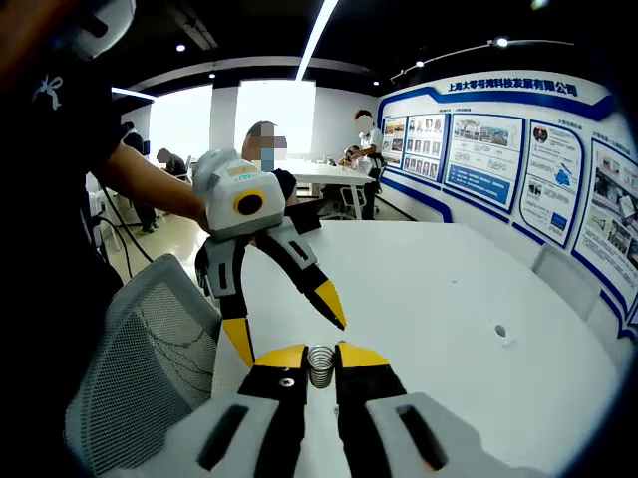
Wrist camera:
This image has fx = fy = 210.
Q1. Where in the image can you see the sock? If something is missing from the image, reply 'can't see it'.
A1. can't see it

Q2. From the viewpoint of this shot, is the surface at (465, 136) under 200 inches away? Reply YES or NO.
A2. YES

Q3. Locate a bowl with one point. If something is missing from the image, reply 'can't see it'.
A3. can't see it

